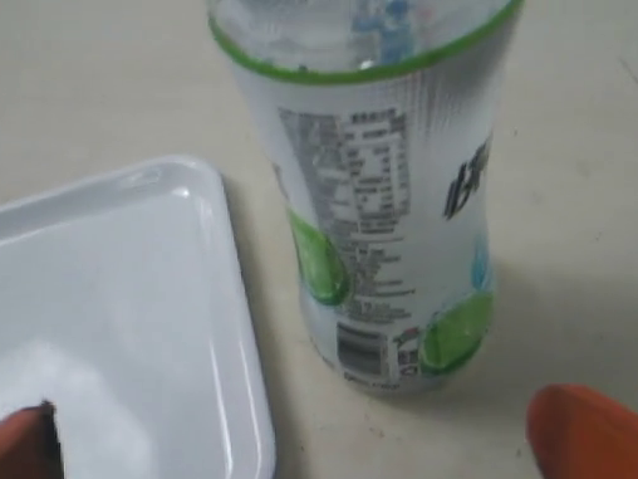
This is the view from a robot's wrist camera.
In the wrist view, how should the gripper be shifted to sit in line with the bottle near column 371, row 94, in mm? Format: JSON Count right and down as positive.
Answer:
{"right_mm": 13, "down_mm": -64}
Is the gripper going to be short of the bottle near column 371, row 94 even after moving 67 millimeters in the direction it points? Format: JSON
Answer:
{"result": false}
